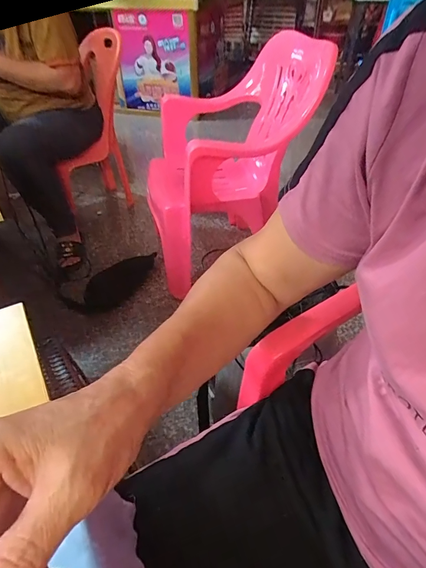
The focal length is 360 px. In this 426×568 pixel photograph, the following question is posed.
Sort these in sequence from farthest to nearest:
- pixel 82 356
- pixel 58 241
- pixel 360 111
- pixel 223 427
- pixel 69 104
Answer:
1. pixel 58 241
2. pixel 69 104
3. pixel 82 356
4. pixel 223 427
5. pixel 360 111

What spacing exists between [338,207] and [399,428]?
172 millimetres

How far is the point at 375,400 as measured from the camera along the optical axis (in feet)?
0.972

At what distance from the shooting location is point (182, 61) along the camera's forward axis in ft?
6.981

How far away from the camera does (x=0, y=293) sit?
117.4cm

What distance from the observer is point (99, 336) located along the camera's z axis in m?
1.037

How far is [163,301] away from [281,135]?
1.937 feet

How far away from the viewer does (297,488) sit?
14.58 inches

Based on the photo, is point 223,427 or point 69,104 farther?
point 69,104

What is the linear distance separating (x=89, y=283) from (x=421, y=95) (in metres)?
1.147

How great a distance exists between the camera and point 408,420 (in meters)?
0.268

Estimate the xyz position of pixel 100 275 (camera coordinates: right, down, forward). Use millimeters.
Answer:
(-380, -29, 1226)

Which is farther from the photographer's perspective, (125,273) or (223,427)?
(125,273)

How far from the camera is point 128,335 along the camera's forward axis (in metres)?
1.060

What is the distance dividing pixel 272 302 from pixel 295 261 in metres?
0.052

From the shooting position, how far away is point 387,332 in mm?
243

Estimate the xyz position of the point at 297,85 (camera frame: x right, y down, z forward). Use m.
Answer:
(0.229, -0.540, 0.990)

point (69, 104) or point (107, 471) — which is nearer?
point (107, 471)

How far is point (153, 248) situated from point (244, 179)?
0.460m

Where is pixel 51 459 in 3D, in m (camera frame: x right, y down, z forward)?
(-0.074, 0.080, 0.166)

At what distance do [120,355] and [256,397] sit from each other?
0.655 meters

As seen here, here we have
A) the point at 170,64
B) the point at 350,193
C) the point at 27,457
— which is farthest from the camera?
the point at 170,64

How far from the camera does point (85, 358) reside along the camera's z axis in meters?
1.002
